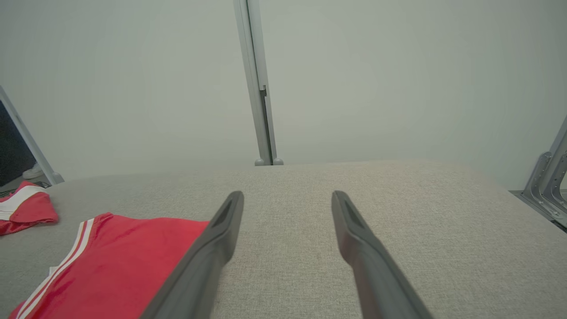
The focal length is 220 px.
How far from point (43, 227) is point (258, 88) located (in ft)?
2.068

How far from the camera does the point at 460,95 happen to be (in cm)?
66.6

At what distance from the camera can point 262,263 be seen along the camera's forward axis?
255mm

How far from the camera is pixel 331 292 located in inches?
8.68

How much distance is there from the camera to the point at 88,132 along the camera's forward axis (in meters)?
0.851

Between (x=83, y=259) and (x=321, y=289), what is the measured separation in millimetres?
279

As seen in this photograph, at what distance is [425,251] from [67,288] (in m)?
0.404

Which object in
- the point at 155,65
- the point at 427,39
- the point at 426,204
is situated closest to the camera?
the point at 426,204

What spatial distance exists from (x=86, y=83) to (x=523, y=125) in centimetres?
151.9

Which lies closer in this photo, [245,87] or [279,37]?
[279,37]

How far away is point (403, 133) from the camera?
0.741 meters

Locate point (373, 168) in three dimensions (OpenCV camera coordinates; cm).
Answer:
(18.6, -1.7, 44.9)

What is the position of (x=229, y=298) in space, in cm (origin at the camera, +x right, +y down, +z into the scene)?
(-5.6, 12.6, 22.3)

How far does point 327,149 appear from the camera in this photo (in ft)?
2.609

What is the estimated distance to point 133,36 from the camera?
67.5cm

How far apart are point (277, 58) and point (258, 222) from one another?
1.834 feet

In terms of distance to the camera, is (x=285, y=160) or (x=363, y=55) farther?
(x=285, y=160)

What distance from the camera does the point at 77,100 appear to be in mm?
789

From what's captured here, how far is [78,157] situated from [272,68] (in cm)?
91.3

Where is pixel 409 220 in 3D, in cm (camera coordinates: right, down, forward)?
(17.7, 6.1, 30.1)

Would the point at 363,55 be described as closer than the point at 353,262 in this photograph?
No

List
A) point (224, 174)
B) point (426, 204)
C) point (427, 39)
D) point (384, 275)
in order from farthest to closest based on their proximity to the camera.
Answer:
point (427, 39)
point (224, 174)
point (426, 204)
point (384, 275)

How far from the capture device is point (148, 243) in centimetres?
25.7
